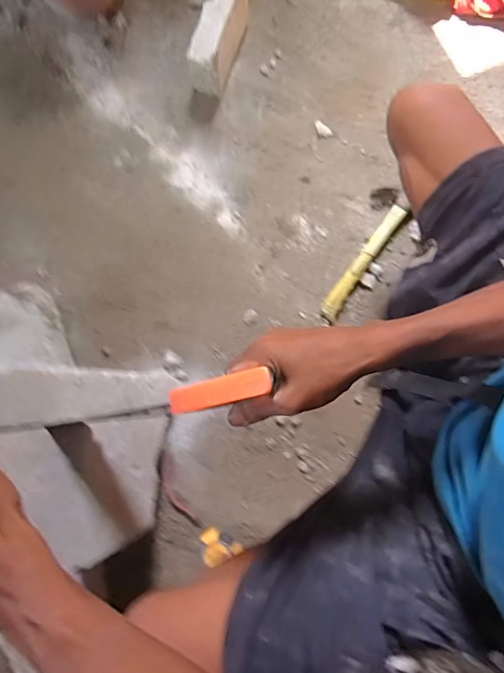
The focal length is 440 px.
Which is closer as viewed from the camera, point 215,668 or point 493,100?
point 215,668

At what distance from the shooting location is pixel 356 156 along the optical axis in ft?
2.580

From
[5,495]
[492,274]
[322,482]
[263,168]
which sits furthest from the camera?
[263,168]

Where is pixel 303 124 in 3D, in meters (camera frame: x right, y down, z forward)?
(0.099, -0.404, 0.803)

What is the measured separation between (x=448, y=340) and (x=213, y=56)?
0.673 meters

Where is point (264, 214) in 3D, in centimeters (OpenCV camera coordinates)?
(2.3, -22.2, 78.0)

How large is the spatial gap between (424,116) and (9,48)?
2.698 ft

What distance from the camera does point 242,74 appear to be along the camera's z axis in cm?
81.9

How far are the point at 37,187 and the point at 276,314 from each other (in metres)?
0.497

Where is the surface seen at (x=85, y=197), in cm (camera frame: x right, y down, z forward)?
(-30.0, -25.5, 81.0)

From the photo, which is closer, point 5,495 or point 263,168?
point 5,495

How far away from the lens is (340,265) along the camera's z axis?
0.764 m

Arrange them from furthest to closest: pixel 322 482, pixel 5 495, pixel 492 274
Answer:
pixel 322 482
pixel 492 274
pixel 5 495

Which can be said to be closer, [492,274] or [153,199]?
[492,274]

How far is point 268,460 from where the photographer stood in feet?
2.389

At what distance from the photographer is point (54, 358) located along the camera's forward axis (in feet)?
2.284

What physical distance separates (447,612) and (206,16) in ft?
3.052

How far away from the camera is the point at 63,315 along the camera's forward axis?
2.525 feet

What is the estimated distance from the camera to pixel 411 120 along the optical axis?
0.509m

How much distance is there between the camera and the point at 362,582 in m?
0.431

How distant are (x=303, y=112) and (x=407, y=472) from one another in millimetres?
661

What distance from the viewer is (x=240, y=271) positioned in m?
0.778

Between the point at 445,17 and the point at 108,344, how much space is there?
89.6 cm
